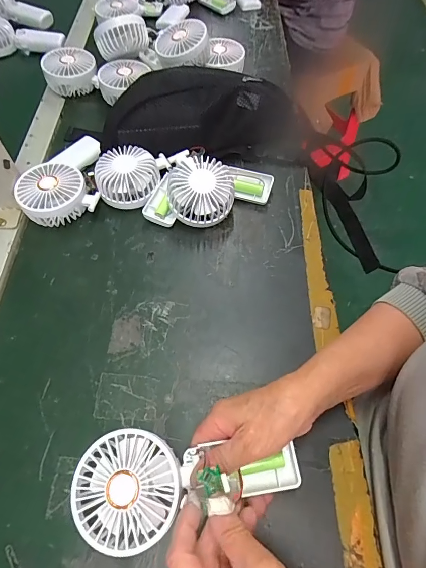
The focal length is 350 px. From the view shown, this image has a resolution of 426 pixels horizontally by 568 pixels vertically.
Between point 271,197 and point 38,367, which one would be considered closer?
point 38,367

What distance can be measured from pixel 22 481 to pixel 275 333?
28.8cm

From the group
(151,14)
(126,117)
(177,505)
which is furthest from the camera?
(151,14)

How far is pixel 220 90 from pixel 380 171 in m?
0.27

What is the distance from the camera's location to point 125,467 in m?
0.28

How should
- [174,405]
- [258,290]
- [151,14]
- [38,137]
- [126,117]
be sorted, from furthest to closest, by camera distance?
[151,14], [38,137], [126,117], [258,290], [174,405]

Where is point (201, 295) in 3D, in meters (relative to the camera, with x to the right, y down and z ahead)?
(-0.014, 0.014, 0.417)

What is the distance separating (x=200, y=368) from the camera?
373 millimetres

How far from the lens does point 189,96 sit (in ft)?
1.58

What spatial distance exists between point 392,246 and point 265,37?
94.8 centimetres

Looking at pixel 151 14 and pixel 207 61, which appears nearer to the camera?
pixel 207 61

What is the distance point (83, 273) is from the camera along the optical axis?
0.43m

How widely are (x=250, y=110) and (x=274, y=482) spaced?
1.518ft

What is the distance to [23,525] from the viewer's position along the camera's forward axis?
30.2 centimetres

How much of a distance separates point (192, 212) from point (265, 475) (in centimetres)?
30.0

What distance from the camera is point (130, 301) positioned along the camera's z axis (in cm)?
41.3

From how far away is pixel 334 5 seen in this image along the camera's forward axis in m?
0.91

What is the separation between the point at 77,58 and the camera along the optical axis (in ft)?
1.91

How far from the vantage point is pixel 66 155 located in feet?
1.74

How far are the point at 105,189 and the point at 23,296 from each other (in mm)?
172

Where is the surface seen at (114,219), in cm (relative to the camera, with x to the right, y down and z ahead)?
(-13.4, -8.8, 47.3)

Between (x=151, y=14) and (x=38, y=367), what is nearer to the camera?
(x=38, y=367)

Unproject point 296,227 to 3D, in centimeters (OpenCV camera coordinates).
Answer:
(11.0, -7.4, 46.3)
